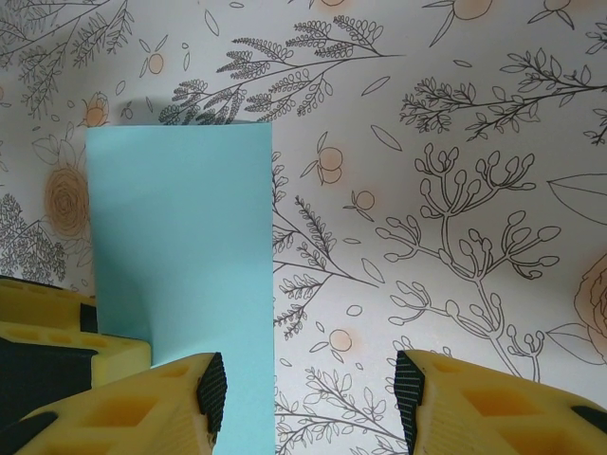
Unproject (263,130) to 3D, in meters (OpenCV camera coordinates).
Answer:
(-0.017, -0.039, 0.150)

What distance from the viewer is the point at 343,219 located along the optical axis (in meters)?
0.139

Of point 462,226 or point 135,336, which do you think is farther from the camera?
point 135,336

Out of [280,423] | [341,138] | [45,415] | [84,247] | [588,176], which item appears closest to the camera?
[45,415]

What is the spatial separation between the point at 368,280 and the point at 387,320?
16 millimetres

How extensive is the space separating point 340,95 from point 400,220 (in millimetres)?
50

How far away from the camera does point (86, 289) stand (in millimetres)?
207

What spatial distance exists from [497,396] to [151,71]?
18.4 cm

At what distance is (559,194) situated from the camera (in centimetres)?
10.9

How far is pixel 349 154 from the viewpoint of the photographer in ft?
0.445

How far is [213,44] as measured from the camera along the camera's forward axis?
15.7cm

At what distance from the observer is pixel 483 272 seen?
0.393ft

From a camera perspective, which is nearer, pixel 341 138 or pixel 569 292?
pixel 569 292

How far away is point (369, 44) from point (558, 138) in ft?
0.223

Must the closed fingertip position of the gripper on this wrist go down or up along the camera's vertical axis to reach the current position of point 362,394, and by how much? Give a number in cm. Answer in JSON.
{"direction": "down", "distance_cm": 2.9}

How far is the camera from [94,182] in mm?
174

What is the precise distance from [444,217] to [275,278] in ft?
0.231

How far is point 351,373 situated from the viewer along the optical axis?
5.62 inches

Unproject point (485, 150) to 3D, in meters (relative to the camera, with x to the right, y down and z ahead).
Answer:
(0.057, -0.024, 0.117)

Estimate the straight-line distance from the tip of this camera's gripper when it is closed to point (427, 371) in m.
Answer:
0.030

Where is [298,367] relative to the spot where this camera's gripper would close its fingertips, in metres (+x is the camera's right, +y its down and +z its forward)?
(-0.005, 0.022, 0.059)

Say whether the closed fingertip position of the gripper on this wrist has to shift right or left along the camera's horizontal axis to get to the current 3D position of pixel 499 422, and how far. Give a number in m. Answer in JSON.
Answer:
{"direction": "right", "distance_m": 0.030}

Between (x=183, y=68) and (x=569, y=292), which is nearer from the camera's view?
(x=569, y=292)

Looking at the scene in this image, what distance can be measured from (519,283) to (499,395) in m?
0.056

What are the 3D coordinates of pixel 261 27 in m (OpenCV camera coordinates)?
(-0.018, -0.079, 0.146)

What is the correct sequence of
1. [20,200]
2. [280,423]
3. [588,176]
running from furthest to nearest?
[20,200] → [280,423] → [588,176]

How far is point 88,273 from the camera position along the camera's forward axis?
205 millimetres
